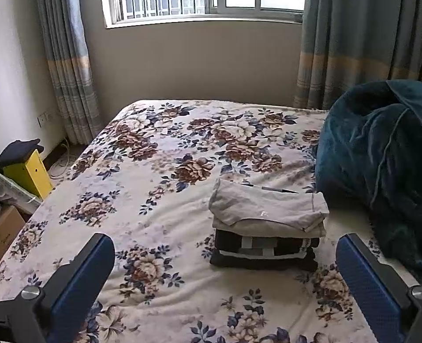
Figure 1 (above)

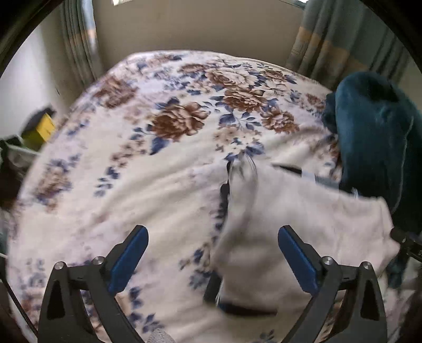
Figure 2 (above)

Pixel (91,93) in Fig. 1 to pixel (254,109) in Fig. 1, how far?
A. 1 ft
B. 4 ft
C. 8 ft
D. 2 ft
B
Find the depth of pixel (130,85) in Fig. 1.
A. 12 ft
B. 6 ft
B
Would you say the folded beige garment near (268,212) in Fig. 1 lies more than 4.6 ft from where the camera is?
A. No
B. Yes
A
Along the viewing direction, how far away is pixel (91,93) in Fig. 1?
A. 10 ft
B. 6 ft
B
